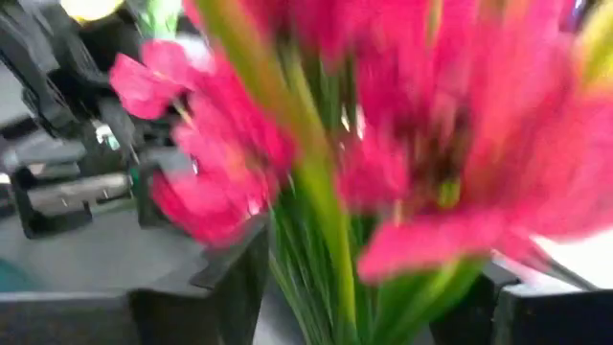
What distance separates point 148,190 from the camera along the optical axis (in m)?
0.198

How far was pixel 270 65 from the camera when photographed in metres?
0.073

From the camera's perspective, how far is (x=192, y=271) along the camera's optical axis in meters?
0.064

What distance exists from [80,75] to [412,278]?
0.867 feet

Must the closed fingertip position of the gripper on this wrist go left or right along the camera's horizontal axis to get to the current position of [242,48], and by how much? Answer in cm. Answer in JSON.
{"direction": "left", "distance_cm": 2.7}

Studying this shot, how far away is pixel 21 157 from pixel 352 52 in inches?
7.59

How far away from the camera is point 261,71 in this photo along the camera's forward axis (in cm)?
7.3

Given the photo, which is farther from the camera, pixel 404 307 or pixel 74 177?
pixel 74 177

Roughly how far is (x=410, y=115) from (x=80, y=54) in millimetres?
250

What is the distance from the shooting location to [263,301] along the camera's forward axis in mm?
331

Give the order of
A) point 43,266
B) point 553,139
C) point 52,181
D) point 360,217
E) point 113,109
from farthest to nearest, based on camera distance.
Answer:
1. point 43,266
2. point 113,109
3. point 52,181
4. point 360,217
5. point 553,139

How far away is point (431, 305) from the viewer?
0.078m

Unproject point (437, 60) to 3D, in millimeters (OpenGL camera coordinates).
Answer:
(25, 22, -61)

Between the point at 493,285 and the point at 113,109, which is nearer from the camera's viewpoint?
the point at 493,285

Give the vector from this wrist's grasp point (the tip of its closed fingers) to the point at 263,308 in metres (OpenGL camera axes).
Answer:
(-0.061, -0.125, -0.215)

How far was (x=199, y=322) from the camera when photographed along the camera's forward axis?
51 millimetres

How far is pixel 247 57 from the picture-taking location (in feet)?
0.237

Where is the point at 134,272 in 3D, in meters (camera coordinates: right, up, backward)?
(-0.230, -0.131, -0.399)

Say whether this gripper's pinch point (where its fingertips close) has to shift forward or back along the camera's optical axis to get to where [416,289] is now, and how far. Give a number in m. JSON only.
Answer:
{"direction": "back", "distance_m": 0.033}

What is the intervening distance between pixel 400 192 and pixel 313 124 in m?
0.027

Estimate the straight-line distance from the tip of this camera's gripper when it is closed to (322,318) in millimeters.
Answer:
31

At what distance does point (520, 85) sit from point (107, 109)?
266 mm

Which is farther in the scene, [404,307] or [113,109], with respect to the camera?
[113,109]

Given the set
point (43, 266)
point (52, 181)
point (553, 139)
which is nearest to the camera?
point (553, 139)

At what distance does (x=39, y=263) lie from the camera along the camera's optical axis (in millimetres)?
457

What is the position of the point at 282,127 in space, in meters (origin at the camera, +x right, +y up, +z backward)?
(-0.008, 0.011, -0.080)
